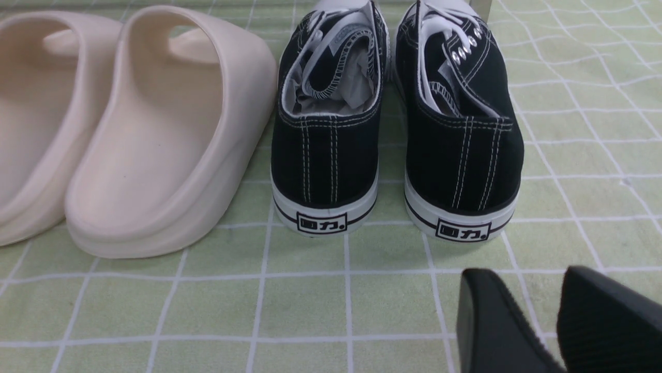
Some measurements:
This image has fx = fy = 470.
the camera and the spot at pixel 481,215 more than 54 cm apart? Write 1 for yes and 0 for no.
0
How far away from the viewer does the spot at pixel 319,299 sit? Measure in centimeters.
24.3 cm
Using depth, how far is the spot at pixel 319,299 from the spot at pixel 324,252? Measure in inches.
1.2 in
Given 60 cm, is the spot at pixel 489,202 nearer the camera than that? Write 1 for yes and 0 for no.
1
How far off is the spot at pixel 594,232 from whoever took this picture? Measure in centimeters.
26.9 cm
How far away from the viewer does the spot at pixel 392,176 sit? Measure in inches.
12.1 in
